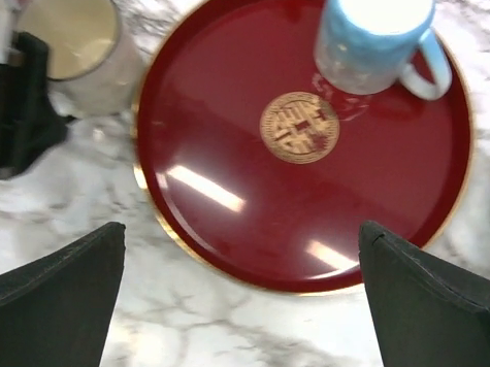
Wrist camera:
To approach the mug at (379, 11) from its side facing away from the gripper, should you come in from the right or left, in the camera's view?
right
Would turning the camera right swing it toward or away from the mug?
toward
